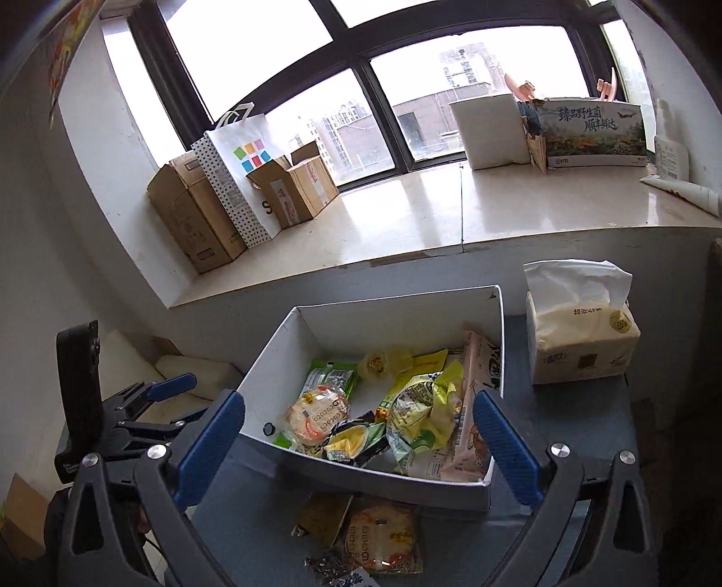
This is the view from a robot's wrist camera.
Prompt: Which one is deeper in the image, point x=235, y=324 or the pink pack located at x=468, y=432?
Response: Point x=235, y=324.

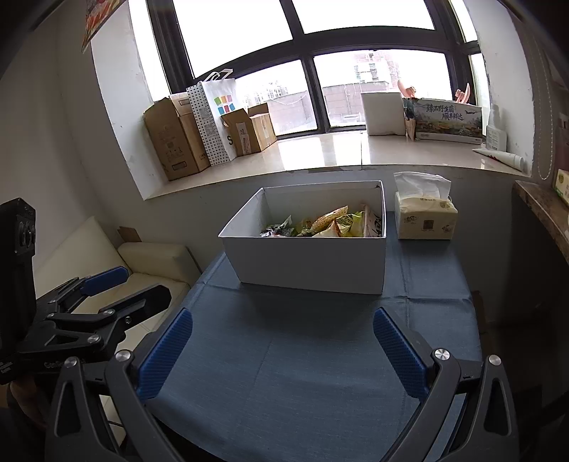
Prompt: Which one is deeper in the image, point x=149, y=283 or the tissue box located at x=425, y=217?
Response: Point x=149, y=283.

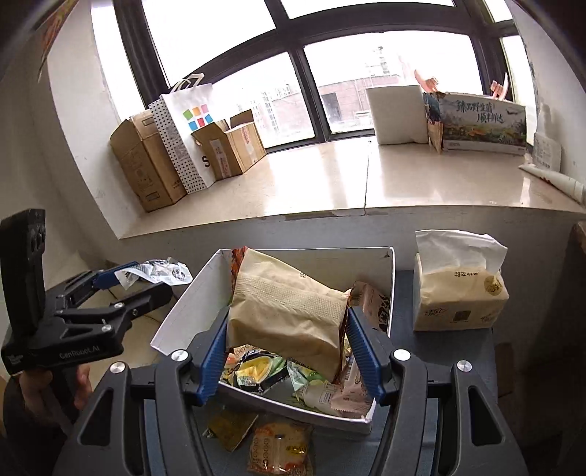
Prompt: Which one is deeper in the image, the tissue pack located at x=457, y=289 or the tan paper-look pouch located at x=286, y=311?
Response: The tissue pack.

